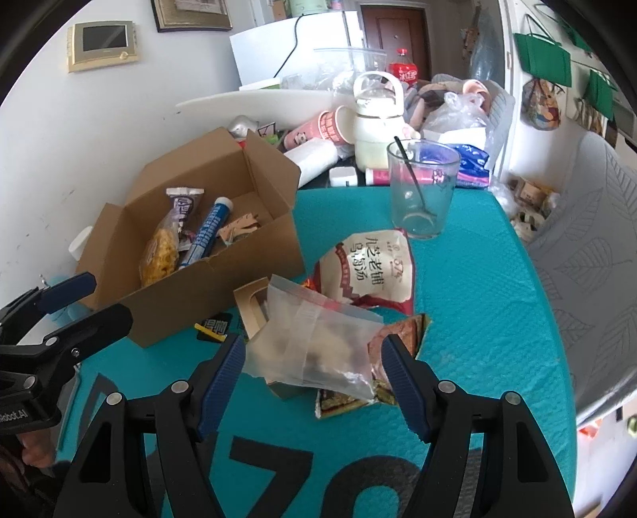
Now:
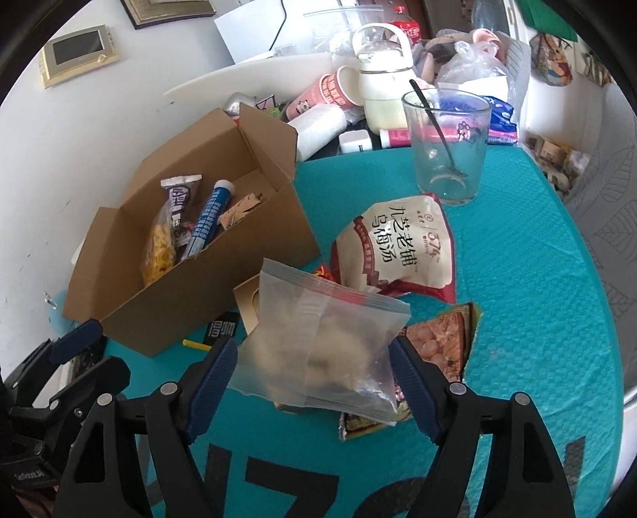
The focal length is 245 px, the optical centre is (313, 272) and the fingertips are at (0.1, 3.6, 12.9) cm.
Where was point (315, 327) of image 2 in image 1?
[311, 330]
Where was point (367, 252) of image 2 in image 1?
[344, 271]
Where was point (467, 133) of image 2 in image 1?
[440, 179]
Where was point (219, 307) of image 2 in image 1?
[215, 307]
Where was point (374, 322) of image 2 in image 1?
[356, 327]
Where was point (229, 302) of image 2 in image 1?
[225, 303]
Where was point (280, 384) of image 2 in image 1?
[279, 373]
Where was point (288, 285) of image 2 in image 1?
[290, 297]
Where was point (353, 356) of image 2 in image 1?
[339, 352]
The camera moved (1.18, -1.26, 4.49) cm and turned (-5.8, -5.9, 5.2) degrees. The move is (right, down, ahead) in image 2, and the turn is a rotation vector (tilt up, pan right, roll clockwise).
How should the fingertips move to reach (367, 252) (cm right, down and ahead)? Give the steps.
Match in image 1: (344, 271)
Lens distortion: small
Without the rotation = (344, 271) rotated by (5.8, 5.9, -5.2) degrees = (369, 242)
Shift in y = 242 − 252 = -10 px
Pixels from centre = 242 − 272 = -30 px
Depth = (focal length × move down − pixels from centre × move ahead) ÷ shift = (245 × (-1.26) − (-30) × 4.49) ÷ (-10) = (-308.7 − (-134.7)) ÷ (-10) = -174 ÷ (-10) = 17.4 cm
Right of the camera = (x − centre x) × depth ÷ focal length = (367 − 313) × 17.4 ÷ 245 = 3.8 cm
Down from the camera = (y − centre y) × depth ÷ focal length = (252 − 272) × 17.4 ÷ 245 = -1.4 cm
From the fingertips = (right, down, depth) − fingertips = (3.8, -1.4, 17.4) − (0.1, 3.6, 12.9) = (3.7, -5.0, 4.5) cm
Would the fingertips close on that exact spot? no
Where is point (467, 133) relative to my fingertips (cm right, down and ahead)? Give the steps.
Match in image 1: (440, 179)
Lens distortion: too large to triangulate
Estimated depth ≈ 15.0 cm
Right of the camera ≈ 12.8 cm
Down from the camera ≈ -11.5 cm
From the fingertips = (right, down, depth) − fingertips = (12.8, -11.5, 15.0) − (0.1, 3.6, 12.9) = (12.7, -15.1, 2.1) cm
Would the fingertips close on that exact spot? no
